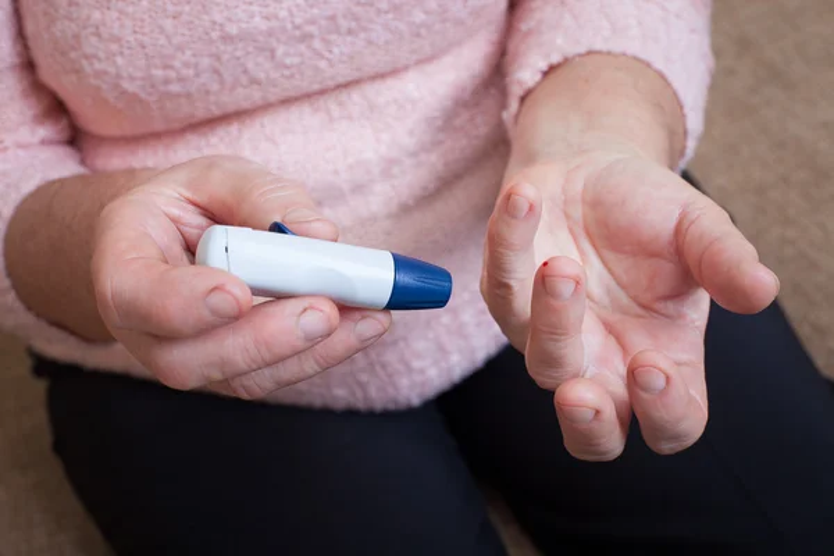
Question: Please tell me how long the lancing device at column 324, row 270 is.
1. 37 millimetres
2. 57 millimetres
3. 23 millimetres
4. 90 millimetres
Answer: 4. 90 millimetres

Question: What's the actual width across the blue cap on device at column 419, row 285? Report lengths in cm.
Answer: 1.8 centimetres

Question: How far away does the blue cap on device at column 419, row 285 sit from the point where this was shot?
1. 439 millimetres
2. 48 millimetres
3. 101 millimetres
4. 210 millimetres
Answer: 1. 439 millimetres

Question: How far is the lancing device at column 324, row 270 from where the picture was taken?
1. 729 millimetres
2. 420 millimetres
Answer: 2. 420 millimetres

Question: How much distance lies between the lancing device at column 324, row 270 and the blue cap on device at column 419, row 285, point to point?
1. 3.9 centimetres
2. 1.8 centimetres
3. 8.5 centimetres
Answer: 1. 3.9 centimetres

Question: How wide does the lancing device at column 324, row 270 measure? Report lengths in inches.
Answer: 0.7 inches

